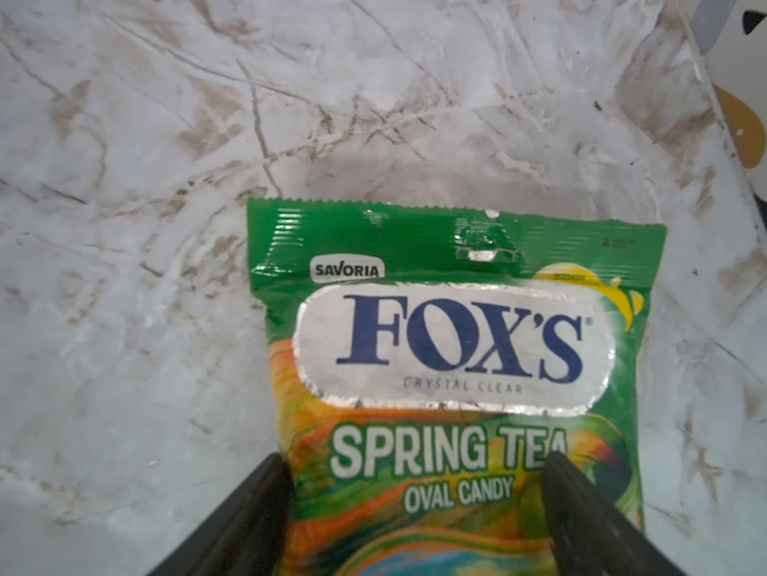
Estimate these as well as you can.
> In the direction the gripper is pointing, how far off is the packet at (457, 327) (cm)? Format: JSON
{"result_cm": 0.8}
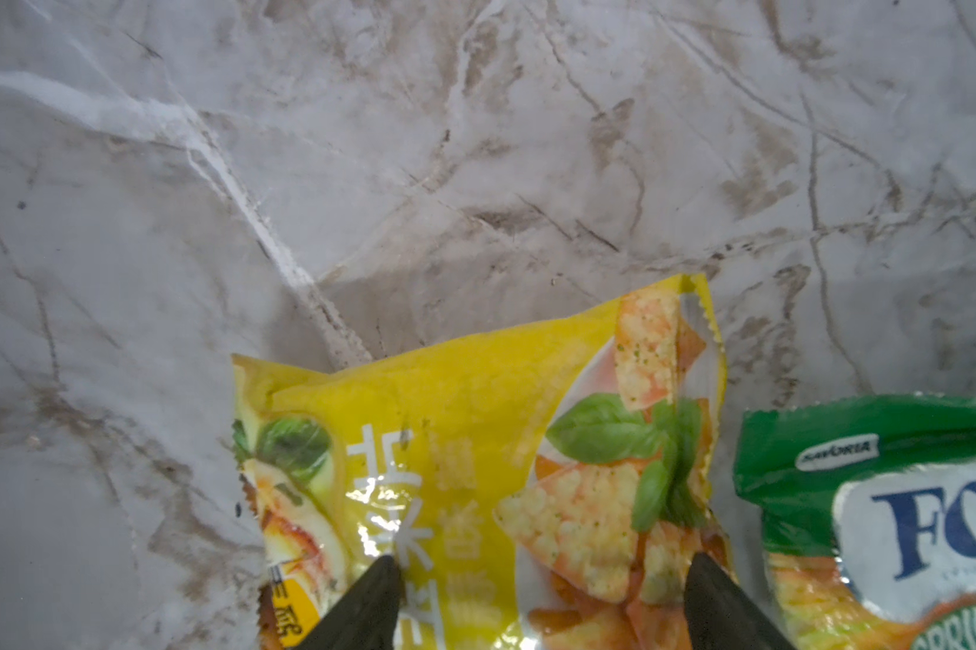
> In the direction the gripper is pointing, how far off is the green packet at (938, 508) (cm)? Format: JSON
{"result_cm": 1.0}
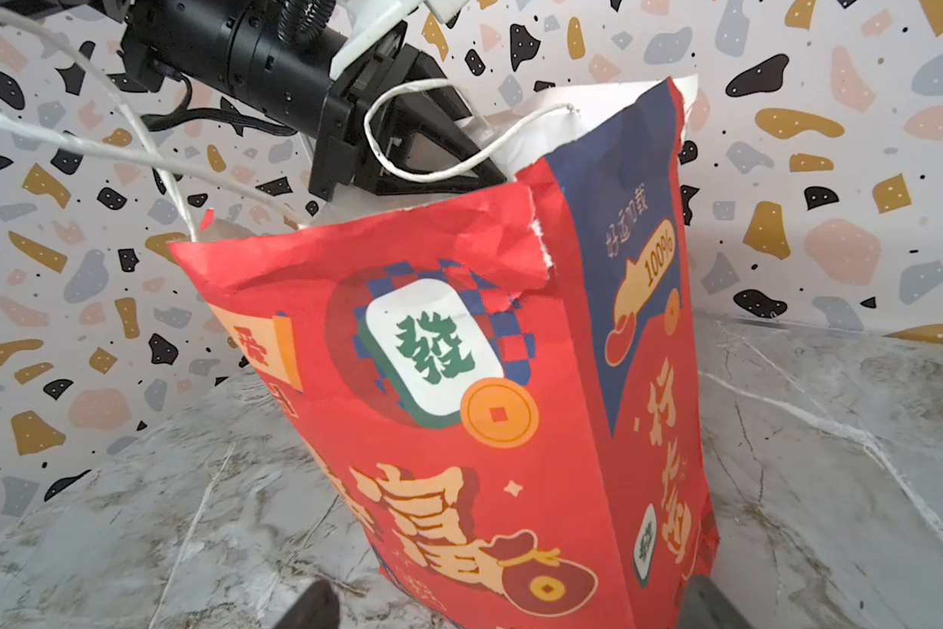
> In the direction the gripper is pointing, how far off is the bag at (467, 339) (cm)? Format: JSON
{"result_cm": 6.7}
